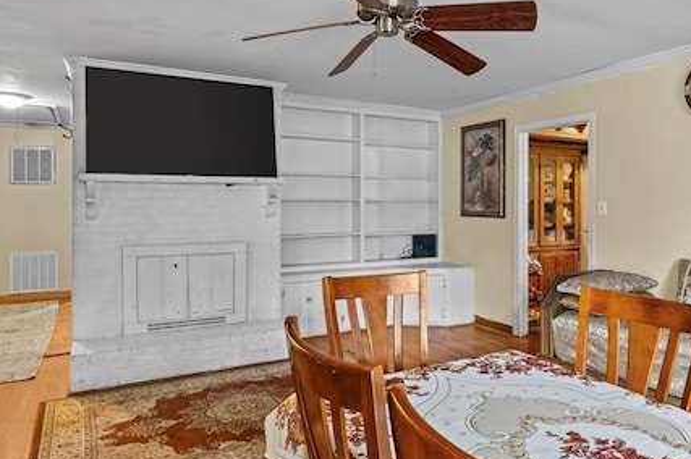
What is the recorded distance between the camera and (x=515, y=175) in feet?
16.7

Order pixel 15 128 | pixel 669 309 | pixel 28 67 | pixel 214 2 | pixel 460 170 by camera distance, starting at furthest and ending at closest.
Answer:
pixel 15 128, pixel 460 170, pixel 28 67, pixel 214 2, pixel 669 309

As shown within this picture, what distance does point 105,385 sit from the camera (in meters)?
4.02

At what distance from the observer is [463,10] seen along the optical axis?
6.85 ft

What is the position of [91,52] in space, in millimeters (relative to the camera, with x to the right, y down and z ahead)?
(-1790, -1265, 3840)

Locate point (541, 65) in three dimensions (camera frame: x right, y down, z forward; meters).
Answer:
(1.53, -1.28, 3.95)

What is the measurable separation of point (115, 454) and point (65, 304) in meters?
4.62

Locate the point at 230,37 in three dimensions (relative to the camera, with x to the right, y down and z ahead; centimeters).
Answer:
(-74, -126, 346)

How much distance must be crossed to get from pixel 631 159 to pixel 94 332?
4321 millimetres

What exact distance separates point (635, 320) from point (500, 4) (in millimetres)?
1286

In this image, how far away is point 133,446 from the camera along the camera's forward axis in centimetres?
307

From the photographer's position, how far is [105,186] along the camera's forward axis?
422 cm

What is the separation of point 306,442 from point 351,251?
4.83 metres

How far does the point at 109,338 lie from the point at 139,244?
2.42 feet

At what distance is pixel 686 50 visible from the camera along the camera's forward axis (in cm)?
340

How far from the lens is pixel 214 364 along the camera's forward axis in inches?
172

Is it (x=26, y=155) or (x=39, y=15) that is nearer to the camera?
(x=39, y=15)

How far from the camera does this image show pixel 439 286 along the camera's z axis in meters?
5.69

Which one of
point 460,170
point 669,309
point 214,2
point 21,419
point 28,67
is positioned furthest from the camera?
point 460,170

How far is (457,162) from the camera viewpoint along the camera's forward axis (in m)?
5.92

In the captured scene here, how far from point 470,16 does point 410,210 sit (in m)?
4.22

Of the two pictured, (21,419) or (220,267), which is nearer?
(21,419)
